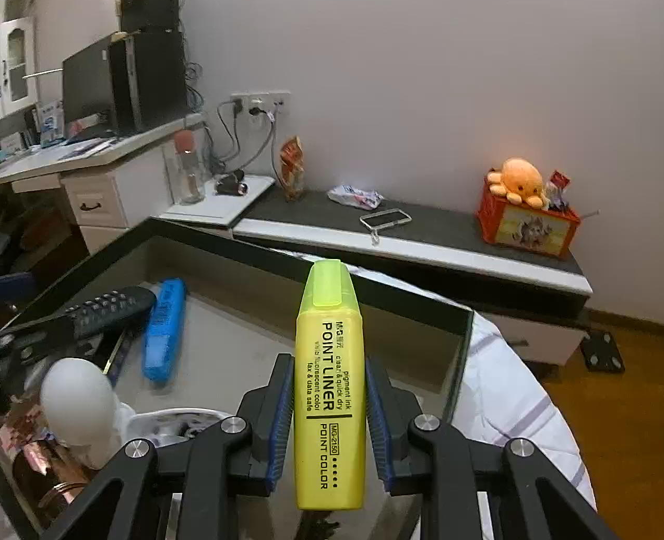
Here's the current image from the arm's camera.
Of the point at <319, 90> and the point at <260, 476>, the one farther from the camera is the point at <319, 90>.
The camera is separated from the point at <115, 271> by 23.9 cm.
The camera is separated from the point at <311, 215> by 106.0 cm.
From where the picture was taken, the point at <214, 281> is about 25.0 cm away.
